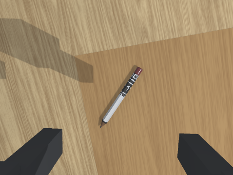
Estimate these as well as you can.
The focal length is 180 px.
**Question:** Find the depth of the pencil near [121, 96]. Tell me briefly.
**Answer:** 236 millimeters.

**Question:** Estimate the camera's range to the spot at pixel [148, 1]. Tell me briefly.
**Answer:** About 227 millimeters from the camera.

**Question:** Estimate the real-world distance between the pencil near [121, 96] and the spot at pixel [148, 1]. Tell me briefly.
**Answer:** It comes to 126 millimeters.

**Question:** How far is the spot at pixel [13, 63] from where the picture was taken? Tell me briefly.
**Answer:** It's roughly 246 millimeters from the lens.

**Question:** Can you tell how far the spot at pixel [168, 163] is from the camera? Tell me briefly.
**Answer:** About 252 millimeters from the camera.

**Question:** How far is the spot at pixel [116, 77] from me, looking through this camera? Tell me briefly.
**Answer:** 241 millimeters.

**Question:** How far away from the viewer does the spot at pixel [56, 82] sit? Tell me briefly.
**Answer:** The camera is 246 millimeters from the spot at pixel [56, 82].

